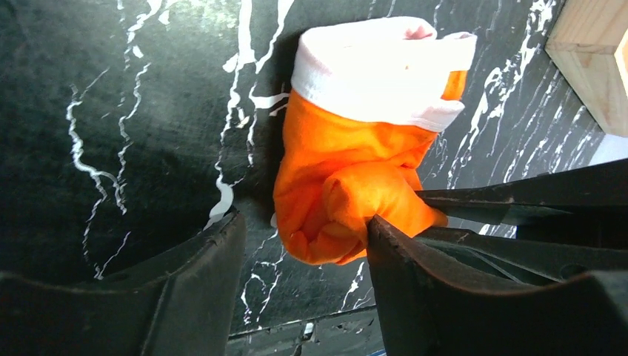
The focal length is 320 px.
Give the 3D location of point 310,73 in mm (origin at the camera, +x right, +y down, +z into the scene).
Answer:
(1, -41, 123)

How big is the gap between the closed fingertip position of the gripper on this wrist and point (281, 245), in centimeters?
3.4

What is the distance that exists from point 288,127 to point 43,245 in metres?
0.096

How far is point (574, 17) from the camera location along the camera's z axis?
0.265 m

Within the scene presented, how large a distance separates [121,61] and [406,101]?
11.5 cm

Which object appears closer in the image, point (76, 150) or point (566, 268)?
point (76, 150)

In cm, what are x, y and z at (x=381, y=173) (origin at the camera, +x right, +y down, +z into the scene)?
(3.3, -0.3, 14.4)

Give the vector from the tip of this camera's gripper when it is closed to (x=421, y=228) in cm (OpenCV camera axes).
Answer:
(6.0, 0.6, 1.3)

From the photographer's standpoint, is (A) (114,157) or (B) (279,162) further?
(B) (279,162)

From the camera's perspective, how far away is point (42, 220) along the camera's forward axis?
103 millimetres

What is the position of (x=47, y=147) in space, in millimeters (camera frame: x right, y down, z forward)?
(-79, -10, 96)

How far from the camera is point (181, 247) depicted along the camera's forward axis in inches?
3.91

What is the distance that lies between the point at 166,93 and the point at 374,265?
0.319 feet

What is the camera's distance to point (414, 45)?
14.1 centimetres

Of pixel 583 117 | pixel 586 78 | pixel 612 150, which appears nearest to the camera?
pixel 586 78

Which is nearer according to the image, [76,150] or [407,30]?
[76,150]

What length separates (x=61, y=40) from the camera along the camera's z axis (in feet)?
0.290

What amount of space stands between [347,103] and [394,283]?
0.236 feet

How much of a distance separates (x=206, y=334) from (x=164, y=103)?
76 millimetres

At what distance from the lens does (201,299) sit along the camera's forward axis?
87 millimetres

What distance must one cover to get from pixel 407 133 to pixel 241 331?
14.4 cm

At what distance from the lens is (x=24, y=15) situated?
0.082 metres

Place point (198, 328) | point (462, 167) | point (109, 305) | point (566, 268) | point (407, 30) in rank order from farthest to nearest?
point (462, 167) > point (407, 30) > point (566, 268) > point (198, 328) > point (109, 305)

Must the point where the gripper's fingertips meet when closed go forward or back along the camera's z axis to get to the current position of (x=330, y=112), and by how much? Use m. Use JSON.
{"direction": "back", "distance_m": 0.020}

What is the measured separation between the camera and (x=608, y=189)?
12.8 cm

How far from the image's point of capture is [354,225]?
130mm

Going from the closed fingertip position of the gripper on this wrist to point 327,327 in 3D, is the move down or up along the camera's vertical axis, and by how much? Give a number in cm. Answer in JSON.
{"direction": "down", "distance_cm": 9.4}
